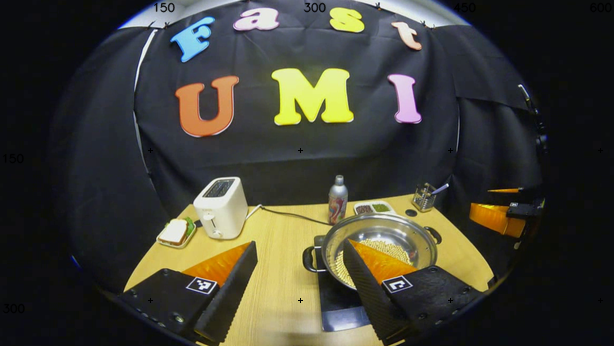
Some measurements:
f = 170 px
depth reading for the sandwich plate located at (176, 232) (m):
0.409
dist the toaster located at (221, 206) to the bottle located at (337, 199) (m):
0.348
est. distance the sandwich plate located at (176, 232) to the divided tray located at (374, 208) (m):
0.709
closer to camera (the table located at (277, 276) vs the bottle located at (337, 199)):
table
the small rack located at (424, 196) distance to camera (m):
0.539
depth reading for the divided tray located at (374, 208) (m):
0.580
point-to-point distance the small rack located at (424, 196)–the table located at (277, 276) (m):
0.594
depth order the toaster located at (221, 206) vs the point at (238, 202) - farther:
point at (238, 202)
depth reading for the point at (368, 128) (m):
0.686
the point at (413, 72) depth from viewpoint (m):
0.585
